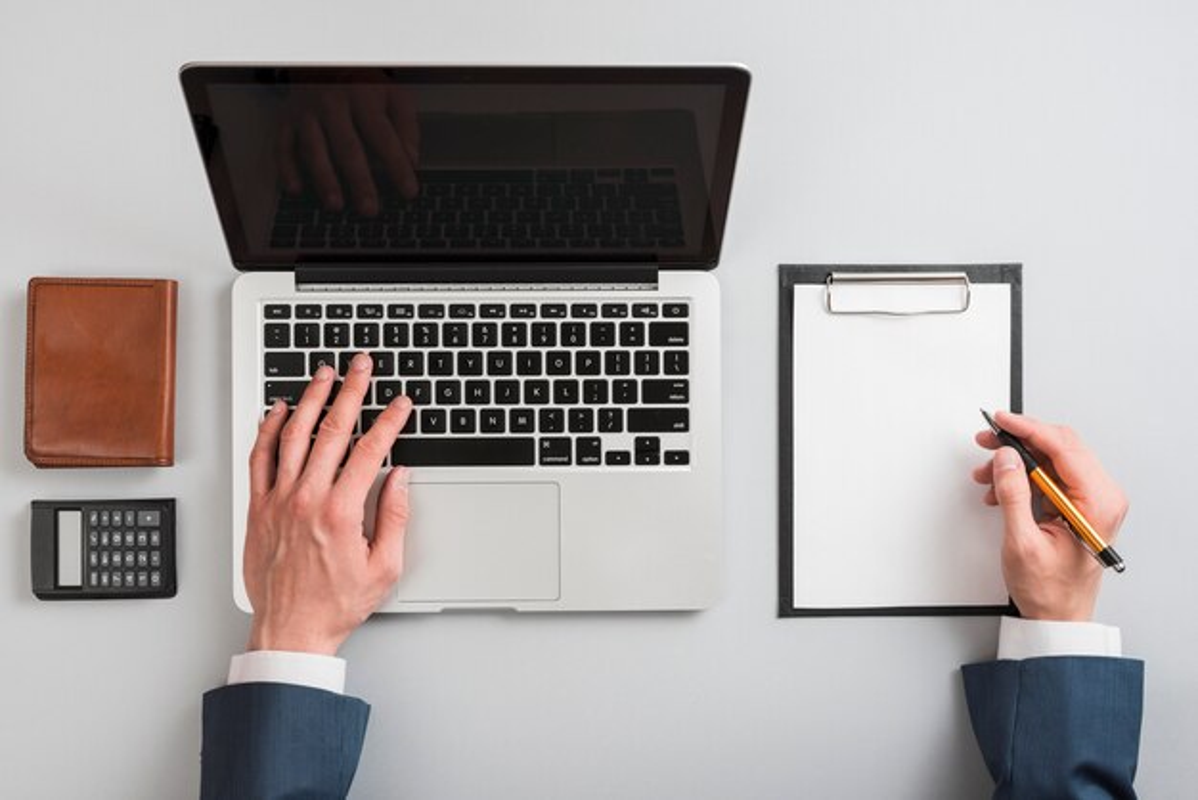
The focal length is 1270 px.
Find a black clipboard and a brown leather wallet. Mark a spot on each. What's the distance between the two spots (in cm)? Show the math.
Black clipboard: at (787, 406), depth ≈ 84.6 cm
Brown leather wallet: at (100, 372), depth ≈ 81.9 cm
Difference across the image ≈ 44.6 cm
Depth difference = 84.6 - 81.9 = 2.7 cm
Total distance = √(difference across the image² + depth difference²) = √(44.6² + 2.7²) = 44.7 cm
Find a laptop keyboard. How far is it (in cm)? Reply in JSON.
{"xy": [504, 376], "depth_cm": 82.1}
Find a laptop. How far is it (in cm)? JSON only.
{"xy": [492, 309], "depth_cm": 82.3}
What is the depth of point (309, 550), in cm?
78.9
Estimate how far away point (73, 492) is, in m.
0.843
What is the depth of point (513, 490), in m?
0.818
